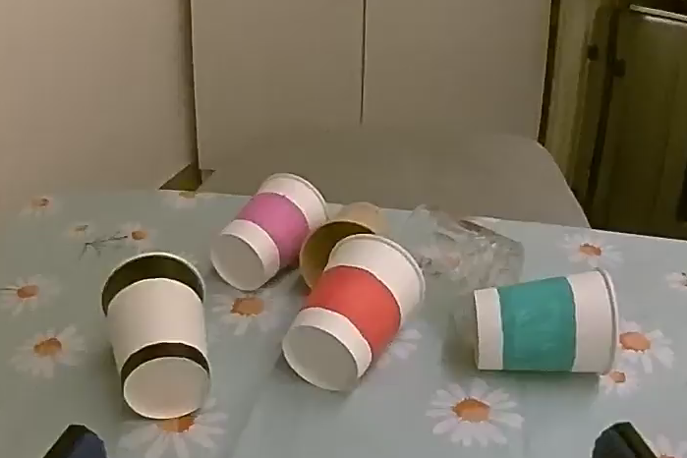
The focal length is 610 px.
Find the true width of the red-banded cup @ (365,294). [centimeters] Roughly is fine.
6 centimeters

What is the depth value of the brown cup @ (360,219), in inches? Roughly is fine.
18 inches

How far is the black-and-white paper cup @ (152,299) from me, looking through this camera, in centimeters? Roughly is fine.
36 centimeters

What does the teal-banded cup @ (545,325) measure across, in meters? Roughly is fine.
0.06 meters

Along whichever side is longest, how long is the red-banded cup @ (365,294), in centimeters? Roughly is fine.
11 centimeters

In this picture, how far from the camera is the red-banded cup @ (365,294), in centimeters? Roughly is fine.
38 centimeters

